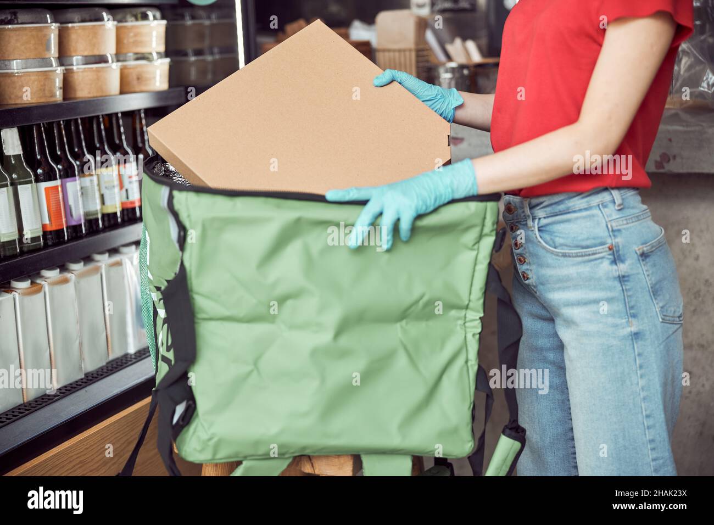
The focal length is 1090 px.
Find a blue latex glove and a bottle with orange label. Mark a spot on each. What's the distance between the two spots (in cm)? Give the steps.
Blue latex glove: pixel (406, 200), depth ≈ 142.8 cm
Bottle with orange label: pixel (47, 188), depth ≈ 208.8 cm
Gap across the image ≈ 66.1 cm
Depth gap = 208.8 - 142.8 = 66.0 cm
Distance = √(gap across the image² + depth gap²) = √(66.1² + 66.0²) = 93.4 cm
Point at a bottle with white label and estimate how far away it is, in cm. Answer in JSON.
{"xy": [85, 176], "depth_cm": 219.9}
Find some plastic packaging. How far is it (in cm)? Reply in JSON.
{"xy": [62, 324], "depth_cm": 214.9}
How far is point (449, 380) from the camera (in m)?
1.504
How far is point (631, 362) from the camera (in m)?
1.617
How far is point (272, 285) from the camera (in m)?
1.438
